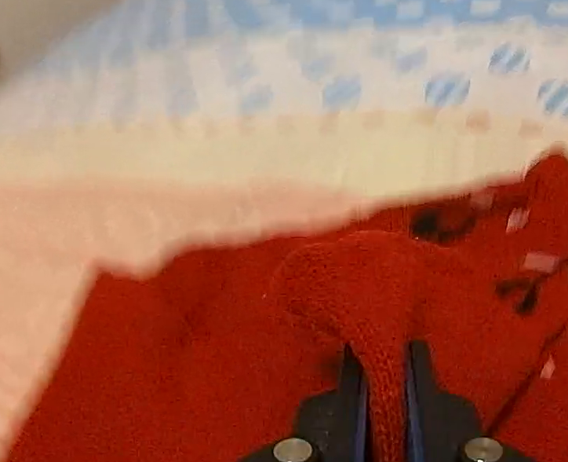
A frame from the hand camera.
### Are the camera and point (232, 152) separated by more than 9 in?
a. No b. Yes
b

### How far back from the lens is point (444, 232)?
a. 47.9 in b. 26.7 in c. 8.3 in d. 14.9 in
c

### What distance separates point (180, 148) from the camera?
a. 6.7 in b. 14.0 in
b

